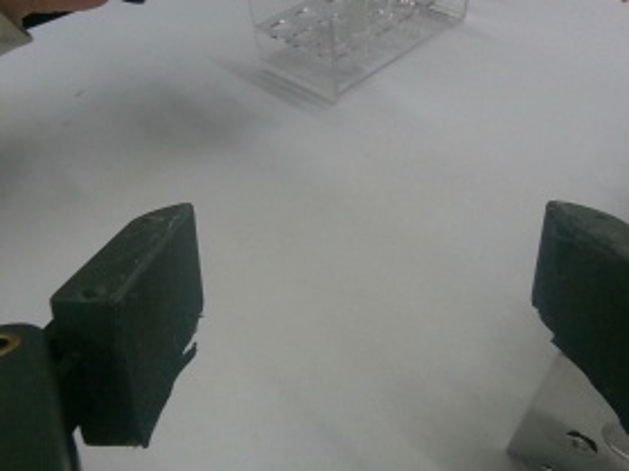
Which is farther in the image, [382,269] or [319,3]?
[319,3]

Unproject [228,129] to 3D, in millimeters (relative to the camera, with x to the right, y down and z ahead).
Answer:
(-56, -70, 328)

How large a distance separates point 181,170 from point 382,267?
0.144m

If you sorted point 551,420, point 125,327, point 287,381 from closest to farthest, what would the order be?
point 125,327 < point 551,420 < point 287,381

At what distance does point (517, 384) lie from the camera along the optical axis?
0.190m

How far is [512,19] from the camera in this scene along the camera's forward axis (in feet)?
1.278

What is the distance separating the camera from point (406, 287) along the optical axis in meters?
0.227

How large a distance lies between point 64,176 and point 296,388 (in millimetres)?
212

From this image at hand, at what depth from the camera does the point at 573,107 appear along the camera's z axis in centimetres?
30.5

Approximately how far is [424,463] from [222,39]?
0.368 m

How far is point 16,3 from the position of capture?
27.2cm

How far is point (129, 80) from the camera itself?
0.387 m

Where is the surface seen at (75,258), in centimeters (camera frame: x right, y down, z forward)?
(-12.6, 1.2, 26.4)

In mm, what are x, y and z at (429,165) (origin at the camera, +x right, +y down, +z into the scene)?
(67, -40, 282)

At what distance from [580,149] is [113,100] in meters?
0.321

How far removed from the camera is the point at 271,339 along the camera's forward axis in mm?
217

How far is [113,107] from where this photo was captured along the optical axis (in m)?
0.364

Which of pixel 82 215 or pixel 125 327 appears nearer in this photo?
pixel 125 327

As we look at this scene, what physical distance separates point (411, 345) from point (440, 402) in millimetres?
27

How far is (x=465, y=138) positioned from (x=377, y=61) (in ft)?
0.337

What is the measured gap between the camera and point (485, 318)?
0.694 feet

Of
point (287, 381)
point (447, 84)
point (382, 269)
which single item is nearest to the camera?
point (287, 381)

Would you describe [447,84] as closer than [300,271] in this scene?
No
